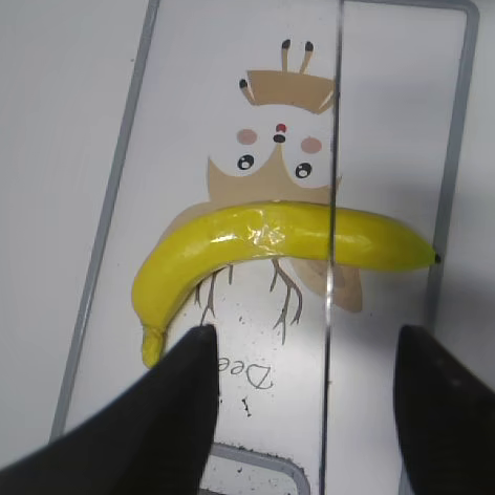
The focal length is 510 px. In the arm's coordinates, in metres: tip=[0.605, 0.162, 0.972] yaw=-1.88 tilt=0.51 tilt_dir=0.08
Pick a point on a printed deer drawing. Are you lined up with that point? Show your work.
Printed deer drawing: pixel (278, 138)
Spot straight below the gripper: (367, 318)
Error right in the image ≈ -0.055 m
Error up in the image ≈ 0.109 m
Image right, in the arm's axes = (cos(yaw), sin(yaw)) = (cos(-1.88), sin(-1.88)) = (-0.304, -0.953)
Image up, in the arm's axes = (-sin(yaw), cos(yaw)) = (0.953, -0.304)
Move = error right × image right + error up × image up = -0.055 × (-0.304, -0.953) + 0.109 × (0.953, -0.304) = (0.121, 0.019) m
Goal = tip + move = (0.605, 0.162) + (0.121, 0.019) = (0.726, 0.181) m
Length of the move = √(0.121² + 0.019²) = 0.122 m
Lined up (within 0.02 m)? 0.122 ≥ 0.02, so no
